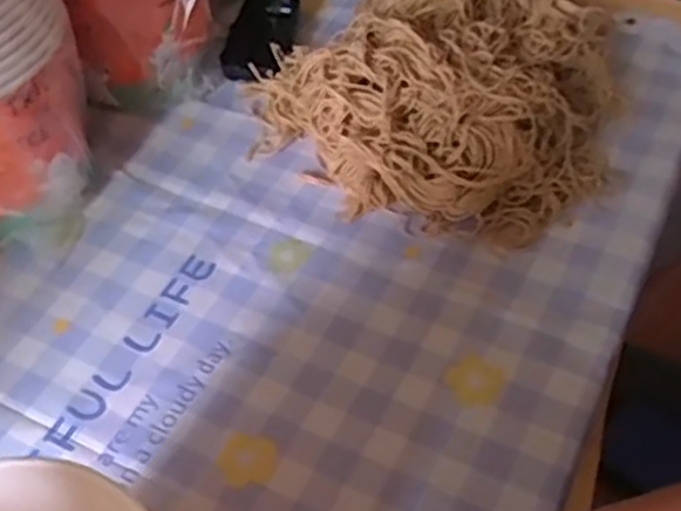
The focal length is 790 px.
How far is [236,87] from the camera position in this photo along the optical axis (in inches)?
26.90

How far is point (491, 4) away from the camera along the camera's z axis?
690 mm

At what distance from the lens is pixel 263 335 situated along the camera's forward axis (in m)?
0.53

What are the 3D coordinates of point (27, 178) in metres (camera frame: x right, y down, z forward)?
(-0.216, -0.053, 0.540)

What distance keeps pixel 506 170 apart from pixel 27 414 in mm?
361

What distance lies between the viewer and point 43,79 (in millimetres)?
518

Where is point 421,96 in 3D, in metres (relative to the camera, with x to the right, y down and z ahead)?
(0.060, -0.118, 0.595)

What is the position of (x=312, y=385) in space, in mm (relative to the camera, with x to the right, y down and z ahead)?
(-18, 83, 501)

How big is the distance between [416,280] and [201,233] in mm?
163

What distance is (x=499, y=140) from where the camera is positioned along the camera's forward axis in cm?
56.7

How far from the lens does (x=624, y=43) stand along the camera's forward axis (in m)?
0.71

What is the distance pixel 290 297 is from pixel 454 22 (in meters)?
0.28

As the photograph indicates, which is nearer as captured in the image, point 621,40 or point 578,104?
point 578,104

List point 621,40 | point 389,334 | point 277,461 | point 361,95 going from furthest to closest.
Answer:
point 621,40
point 361,95
point 389,334
point 277,461

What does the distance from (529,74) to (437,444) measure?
0.944ft

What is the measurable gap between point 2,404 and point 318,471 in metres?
0.21

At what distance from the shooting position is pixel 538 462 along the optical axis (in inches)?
18.31

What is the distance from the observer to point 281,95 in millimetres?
654

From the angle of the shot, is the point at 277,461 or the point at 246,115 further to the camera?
the point at 246,115

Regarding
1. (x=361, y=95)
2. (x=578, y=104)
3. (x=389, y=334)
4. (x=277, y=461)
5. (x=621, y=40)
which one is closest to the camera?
(x=277, y=461)

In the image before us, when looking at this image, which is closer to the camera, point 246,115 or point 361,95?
point 361,95

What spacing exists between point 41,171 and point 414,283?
10.77 inches

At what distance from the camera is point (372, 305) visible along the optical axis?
0.54m
